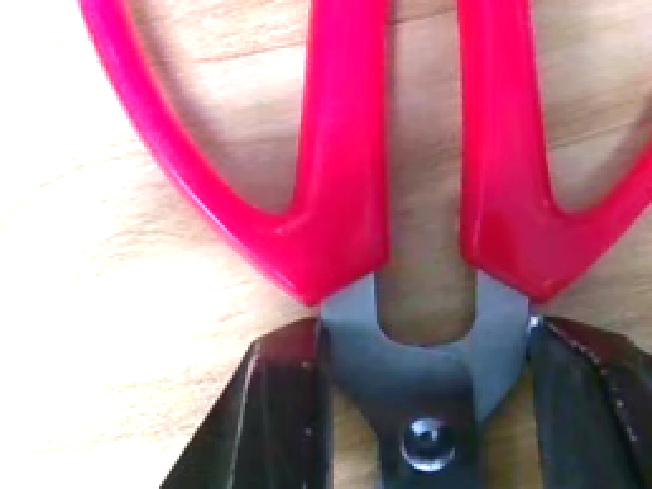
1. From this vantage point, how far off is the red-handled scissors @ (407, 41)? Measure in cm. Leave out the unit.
10.7
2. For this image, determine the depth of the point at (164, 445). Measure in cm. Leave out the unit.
10.7
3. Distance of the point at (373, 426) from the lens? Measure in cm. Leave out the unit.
10.4
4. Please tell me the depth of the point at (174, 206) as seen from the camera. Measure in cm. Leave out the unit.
10.8
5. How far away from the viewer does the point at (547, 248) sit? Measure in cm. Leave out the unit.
10.4
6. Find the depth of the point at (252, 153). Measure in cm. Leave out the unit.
10.8
